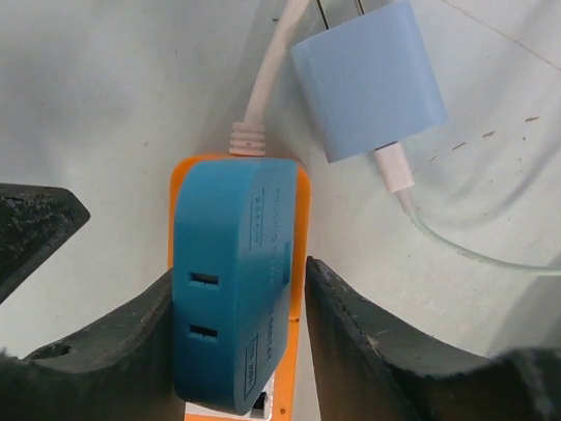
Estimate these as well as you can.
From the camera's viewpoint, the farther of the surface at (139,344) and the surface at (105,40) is the surface at (105,40).
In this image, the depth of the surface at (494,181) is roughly 17.5 cm.
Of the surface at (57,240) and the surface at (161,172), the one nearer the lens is the surface at (57,240).
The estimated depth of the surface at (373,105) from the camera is 14.9 cm.
